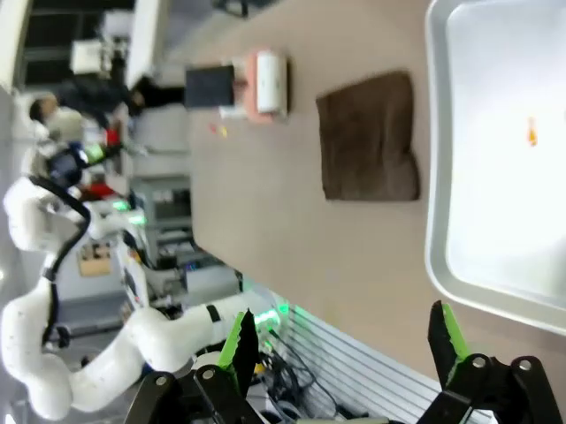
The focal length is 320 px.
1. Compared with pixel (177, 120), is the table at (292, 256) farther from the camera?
no
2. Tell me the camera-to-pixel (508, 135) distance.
26 cm
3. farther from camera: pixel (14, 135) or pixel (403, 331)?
pixel (14, 135)
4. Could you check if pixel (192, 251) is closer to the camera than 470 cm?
yes
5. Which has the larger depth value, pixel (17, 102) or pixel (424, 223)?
pixel (17, 102)
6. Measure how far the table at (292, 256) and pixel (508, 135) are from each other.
41 cm
